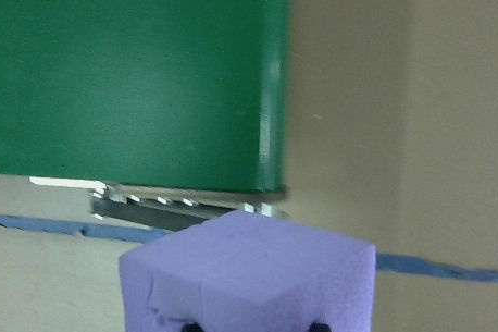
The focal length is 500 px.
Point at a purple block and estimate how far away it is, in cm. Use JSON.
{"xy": [254, 278], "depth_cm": 14.6}
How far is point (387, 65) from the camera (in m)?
0.260
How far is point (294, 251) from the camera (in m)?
0.160
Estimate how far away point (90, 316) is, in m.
0.359
